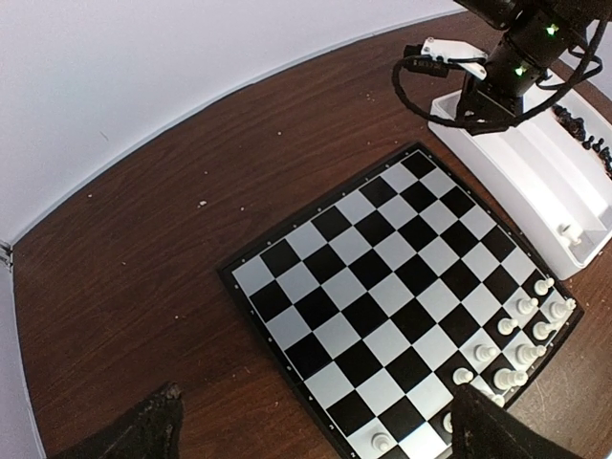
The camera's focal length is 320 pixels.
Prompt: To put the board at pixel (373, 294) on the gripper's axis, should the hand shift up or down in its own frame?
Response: down

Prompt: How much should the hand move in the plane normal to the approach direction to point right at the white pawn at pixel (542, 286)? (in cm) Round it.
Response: right: 23 centimetres; down: 7 centimetres

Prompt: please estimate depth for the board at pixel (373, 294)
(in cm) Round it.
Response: approx. 29 centimetres

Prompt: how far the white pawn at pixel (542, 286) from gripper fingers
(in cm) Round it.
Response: approx. 29 centimetres

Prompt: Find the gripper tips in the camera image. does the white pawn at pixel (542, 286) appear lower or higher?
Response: higher

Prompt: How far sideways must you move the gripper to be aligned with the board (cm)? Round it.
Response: right: 5 centimetres

